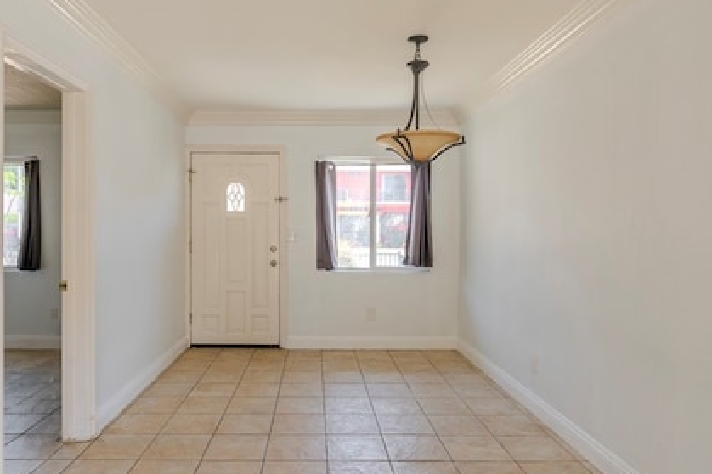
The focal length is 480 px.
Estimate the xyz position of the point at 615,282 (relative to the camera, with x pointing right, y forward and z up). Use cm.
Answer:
(124, 241, -22)

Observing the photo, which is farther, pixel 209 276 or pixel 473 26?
pixel 209 276

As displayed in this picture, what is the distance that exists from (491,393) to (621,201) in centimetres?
189

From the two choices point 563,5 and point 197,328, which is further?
point 197,328

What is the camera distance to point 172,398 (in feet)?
11.1

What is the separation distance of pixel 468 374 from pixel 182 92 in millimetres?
3379

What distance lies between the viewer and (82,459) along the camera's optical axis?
2448mm

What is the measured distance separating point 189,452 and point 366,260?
2.74 m

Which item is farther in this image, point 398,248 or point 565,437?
point 398,248

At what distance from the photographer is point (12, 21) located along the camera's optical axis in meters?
1.93

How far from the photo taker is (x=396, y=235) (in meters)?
4.97

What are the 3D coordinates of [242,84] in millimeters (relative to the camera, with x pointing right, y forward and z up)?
(-910, 3724, 1209)

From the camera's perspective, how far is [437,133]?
2664 millimetres

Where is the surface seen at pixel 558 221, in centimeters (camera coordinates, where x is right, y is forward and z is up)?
(120, 297, 9)

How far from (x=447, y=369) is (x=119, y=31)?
357cm

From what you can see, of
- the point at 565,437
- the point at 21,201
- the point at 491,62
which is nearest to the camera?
the point at 565,437

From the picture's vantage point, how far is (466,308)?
4.68m

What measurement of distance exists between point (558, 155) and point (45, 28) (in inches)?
112

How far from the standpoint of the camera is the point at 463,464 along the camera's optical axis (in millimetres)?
2552

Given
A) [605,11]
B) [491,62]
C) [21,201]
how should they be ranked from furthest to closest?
[21,201], [491,62], [605,11]

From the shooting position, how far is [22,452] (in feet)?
8.21

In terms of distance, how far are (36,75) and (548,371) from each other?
10.8 feet

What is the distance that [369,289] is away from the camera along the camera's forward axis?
15.9 ft
